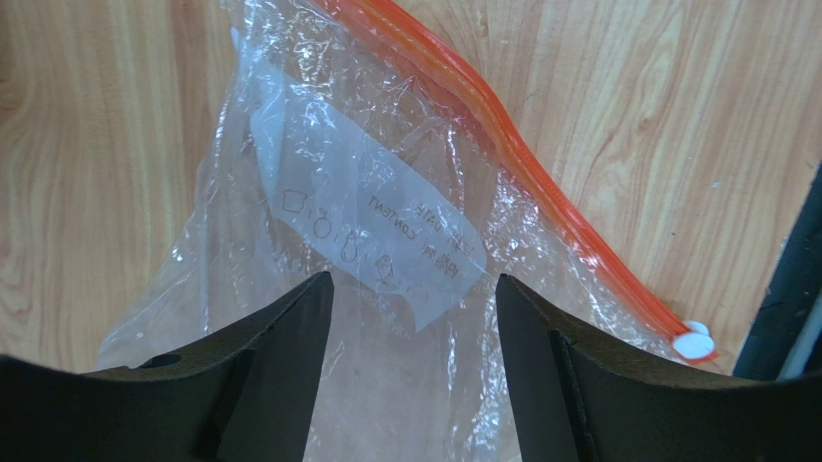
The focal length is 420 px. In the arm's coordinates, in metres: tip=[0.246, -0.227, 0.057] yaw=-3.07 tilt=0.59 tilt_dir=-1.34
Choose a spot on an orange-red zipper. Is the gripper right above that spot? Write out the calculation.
Orange-red zipper: at (375, 20)
Going straight down, the gripper lands at: (424, 255)
Error right in the image ≈ -0.022 m
Error up in the image ≈ 0.095 m
Image right, in the arm's axes = (cos(yaw), sin(yaw)) = (cos(-3.07), sin(-3.07)) = (-0.997, -0.072)
Image up, in the arm's axes = (-sin(yaw), cos(yaw)) = (0.072, -0.997)
Move = error right × image right + error up × image up = -0.022 × (-0.997, -0.072) + 0.095 × (0.072, -0.997) = (0.029, -0.093) m
New position = tip + move = (0.246, -0.227) + (0.029, -0.093) = (0.275, -0.320) m
Length of the move = √(0.029² + (-0.093)²) = 0.097 m
Lined up (within 0.02 m)? 0.097 ≥ 0.02, so no
